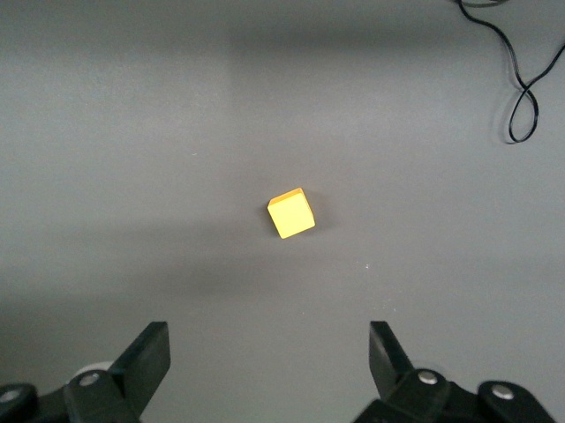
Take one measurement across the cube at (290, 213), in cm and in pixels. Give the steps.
Real span ≈ 5.6 cm
Endpoints: (272, 222), (310, 205)
Apparent span = √((310 − 272)² + (222 − 205)²) = 42 px
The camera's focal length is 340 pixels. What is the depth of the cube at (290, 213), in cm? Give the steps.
Depth = focal length × real span / apparent span = 340 × 5.6 / 42 = 45.3 cm
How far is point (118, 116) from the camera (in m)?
0.487
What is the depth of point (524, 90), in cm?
45.8
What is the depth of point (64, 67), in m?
0.474
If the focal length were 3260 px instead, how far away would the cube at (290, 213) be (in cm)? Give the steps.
Depth = focal length × real span / apparent span = 3260 × 5.6 / 42 = 434.7 cm
